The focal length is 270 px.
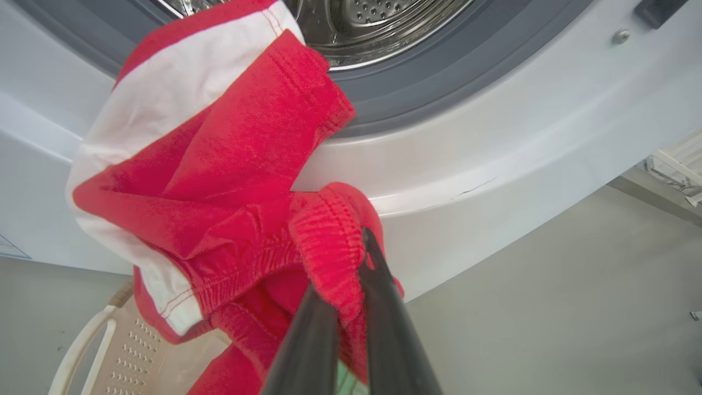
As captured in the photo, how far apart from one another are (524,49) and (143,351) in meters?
0.467

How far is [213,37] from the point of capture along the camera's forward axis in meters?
0.161

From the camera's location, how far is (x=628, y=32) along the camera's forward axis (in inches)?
5.82

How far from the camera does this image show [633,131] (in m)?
0.191

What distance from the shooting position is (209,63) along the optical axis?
0.163 metres

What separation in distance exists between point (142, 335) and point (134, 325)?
21mm

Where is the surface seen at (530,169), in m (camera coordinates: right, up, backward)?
(0.146, 0.036, -0.217)

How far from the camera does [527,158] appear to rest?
8.35 inches

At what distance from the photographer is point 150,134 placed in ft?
0.553

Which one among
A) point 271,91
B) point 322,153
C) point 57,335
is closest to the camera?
point 271,91

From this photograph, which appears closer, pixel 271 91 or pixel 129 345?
pixel 271 91

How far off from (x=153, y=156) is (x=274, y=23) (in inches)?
4.49

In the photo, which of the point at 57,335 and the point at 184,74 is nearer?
the point at 184,74

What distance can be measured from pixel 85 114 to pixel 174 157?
0.089 meters

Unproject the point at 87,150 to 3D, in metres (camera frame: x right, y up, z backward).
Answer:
(-0.172, 0.041, -0.165)

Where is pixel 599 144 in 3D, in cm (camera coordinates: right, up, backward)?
(19.0, 5.3, -19.9)

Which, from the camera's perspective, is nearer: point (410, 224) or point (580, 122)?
point (580, 122)

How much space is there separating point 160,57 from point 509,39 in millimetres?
211

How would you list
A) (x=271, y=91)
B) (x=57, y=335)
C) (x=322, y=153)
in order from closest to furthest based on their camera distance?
(x=271, y=91) → (x=322, y=153) → (x=57, y=335)

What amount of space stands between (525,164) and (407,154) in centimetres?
9.5

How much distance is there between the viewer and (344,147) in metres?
0.216

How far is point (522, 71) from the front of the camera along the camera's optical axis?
16.9 centimetres

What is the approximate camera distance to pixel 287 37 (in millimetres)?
152
